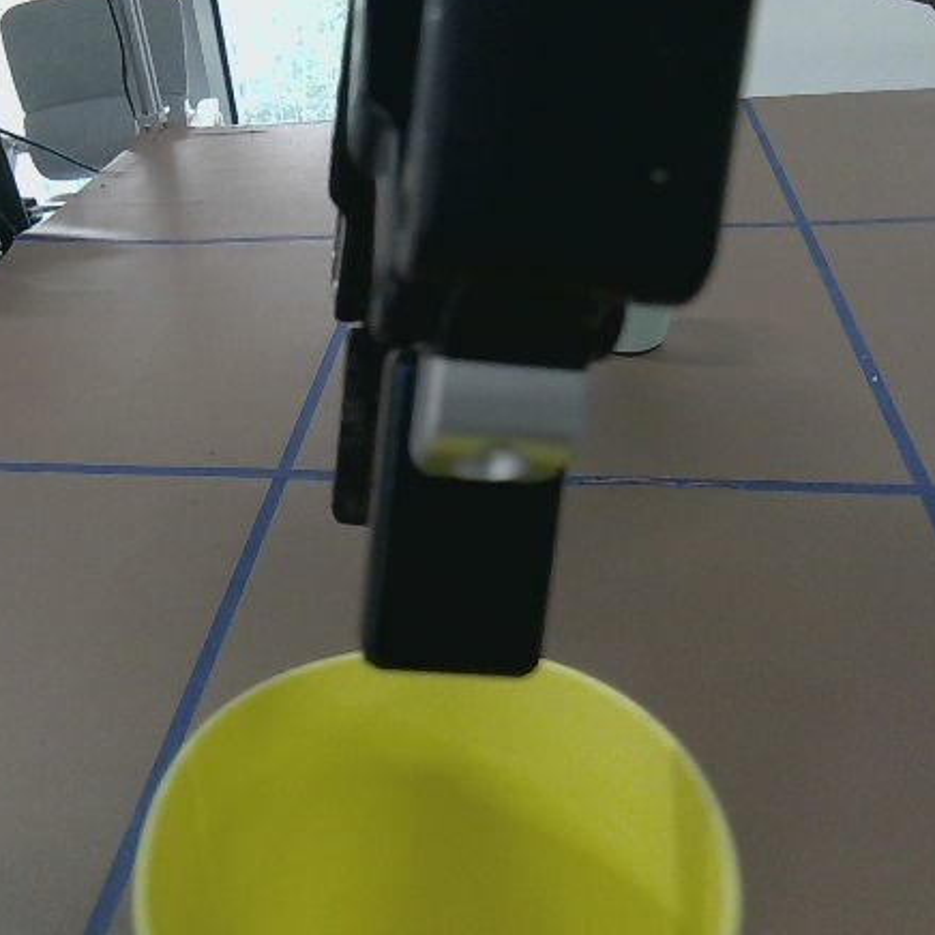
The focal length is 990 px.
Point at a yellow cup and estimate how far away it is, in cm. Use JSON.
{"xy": [354, 796], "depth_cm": 15.9}
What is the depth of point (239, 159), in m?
1.24
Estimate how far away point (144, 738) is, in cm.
49.9
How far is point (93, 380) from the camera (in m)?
0.81
